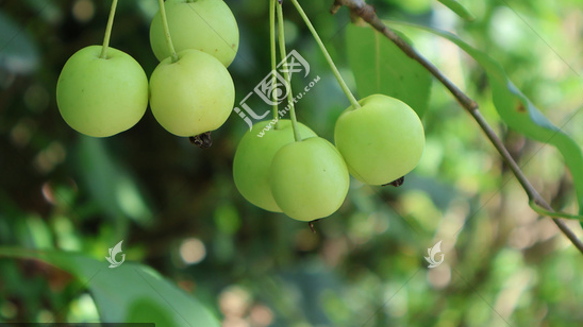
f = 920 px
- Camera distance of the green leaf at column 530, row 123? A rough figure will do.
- 175 millimetres
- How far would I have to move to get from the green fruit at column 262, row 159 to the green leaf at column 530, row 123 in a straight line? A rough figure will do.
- 53 millimetres
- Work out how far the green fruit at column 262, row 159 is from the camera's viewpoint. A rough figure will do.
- 159 millimetres
